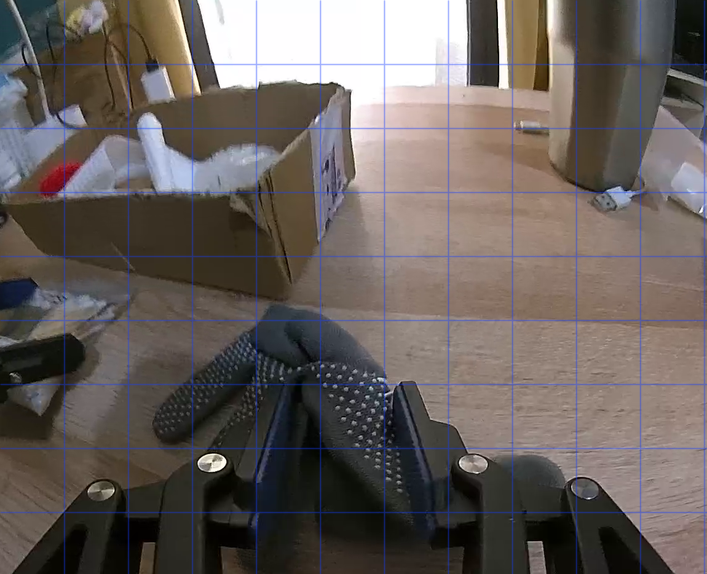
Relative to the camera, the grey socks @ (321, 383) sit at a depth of 0.117 metres.
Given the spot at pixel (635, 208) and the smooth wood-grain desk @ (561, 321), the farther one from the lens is the spot at pixel (635, 208).
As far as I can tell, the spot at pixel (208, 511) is 0.062 metres from the camera.
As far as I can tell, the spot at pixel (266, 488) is 0.074 metres from the camera.
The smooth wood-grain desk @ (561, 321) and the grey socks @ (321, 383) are 0.112 metres apart.
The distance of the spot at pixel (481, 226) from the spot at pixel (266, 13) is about 1.776 metres.
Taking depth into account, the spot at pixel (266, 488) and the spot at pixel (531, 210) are 0.208 metres apart.
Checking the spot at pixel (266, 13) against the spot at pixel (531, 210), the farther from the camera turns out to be the spot at pixel (266, 13).
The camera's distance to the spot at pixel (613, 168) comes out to 0.201 metres.
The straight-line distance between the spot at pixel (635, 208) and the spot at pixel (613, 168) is 0.031 metres.
